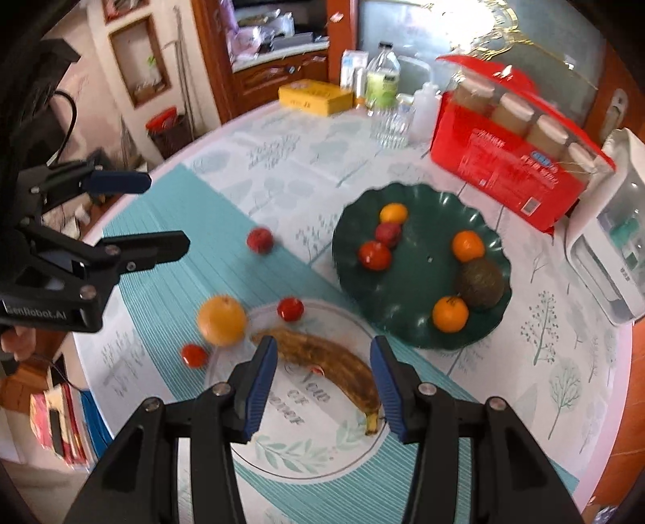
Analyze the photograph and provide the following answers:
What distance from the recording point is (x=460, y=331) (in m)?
0.23

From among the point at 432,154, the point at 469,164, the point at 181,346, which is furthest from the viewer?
the point at 432,154

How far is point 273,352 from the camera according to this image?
0.11 m

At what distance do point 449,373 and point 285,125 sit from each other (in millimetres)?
555

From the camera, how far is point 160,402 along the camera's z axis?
0.06 meters

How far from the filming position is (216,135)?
18.87 inches

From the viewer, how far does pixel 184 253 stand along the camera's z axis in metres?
0.12

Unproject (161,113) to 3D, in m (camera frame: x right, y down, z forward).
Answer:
(-0.929, -0.938, 0.943)

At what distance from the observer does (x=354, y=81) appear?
0.47 metres

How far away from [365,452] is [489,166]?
1.455 ft

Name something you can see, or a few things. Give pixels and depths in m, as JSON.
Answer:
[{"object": "red apple", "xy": [260, 240], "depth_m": 0.288}, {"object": "white plate", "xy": [306, 443], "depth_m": 0.204}, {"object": "brown banana", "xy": [327, 359], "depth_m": 0.214}, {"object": "small red fruit", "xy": [290, 308], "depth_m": 0.250}, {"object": "dark avocado", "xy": [482, 282], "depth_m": 0.218}, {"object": "small red tomato", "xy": [194, 355], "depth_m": 0.226}]

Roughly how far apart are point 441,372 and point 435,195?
247 millimetres

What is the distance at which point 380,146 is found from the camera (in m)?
0.43

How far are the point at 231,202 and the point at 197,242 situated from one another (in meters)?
0.08

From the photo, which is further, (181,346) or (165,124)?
(165,124)

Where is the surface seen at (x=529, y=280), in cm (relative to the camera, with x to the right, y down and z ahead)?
(31.5, 0.5, 27.8)

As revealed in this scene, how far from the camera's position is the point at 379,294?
0.27 m

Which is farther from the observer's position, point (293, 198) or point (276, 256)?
point (293, 198)
